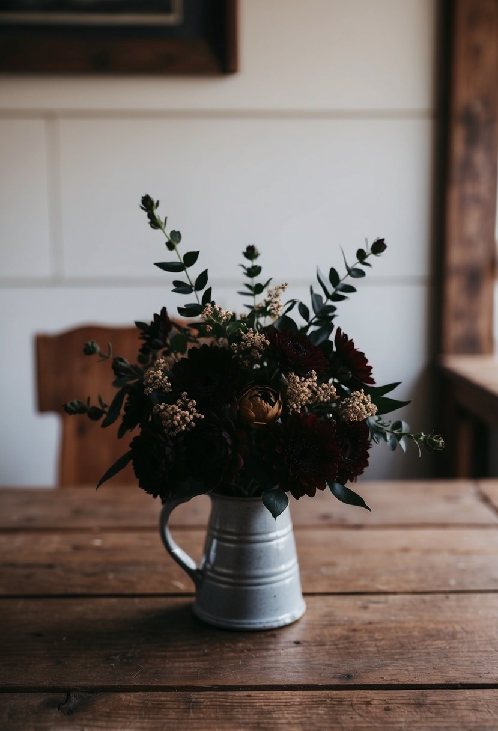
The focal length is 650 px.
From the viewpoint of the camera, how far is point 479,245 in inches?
81.9

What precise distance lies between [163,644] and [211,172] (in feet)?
5.30

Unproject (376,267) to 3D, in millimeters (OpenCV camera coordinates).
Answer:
(415, -318, 2094)

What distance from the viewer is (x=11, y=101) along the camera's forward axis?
198cm

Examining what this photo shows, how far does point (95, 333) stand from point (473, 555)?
38.8 inches

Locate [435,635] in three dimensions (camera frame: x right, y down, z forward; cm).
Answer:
(21, 30, 73)

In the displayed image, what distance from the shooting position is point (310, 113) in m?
2.03

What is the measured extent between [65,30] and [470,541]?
181 cm

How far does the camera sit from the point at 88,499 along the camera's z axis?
1225 mm

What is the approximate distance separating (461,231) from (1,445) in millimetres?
1646

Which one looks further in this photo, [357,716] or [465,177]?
[465,177]

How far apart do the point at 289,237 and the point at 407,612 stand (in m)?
1.47

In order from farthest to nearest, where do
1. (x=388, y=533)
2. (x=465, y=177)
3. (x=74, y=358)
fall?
(x=465, y=177) → (x=74, y=358) → (x=388, y=533)

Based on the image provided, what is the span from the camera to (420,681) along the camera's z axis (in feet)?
2.11

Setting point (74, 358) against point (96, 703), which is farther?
point (74, 358)

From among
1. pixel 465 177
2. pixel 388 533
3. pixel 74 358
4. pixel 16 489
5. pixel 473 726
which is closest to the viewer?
pixel 473 726

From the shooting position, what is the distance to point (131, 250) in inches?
80.7

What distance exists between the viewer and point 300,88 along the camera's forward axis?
2.02 metres

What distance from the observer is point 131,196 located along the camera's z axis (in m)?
2.04

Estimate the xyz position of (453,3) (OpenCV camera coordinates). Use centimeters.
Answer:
(62, -110, 197)

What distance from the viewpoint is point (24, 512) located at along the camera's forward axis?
1.15 m

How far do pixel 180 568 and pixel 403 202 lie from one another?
1545 mm

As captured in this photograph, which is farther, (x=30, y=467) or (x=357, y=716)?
(x=30, y=467)
